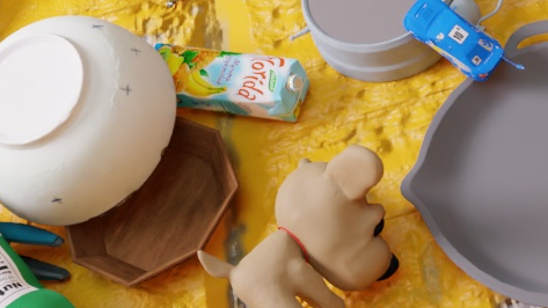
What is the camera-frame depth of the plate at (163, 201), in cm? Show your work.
Edges: (83, 267), (219, 132)
Real size parallel to the image plane ≈ 13.6 cm
Apparent size = sqrt((219 - 83)^2 + (267 - 132)^2) = 192 px
Focal length ≈ 1060 px
Depth = focal length * real size / apparent size = 1060 * 13.6 / 192 = 75.1 cm
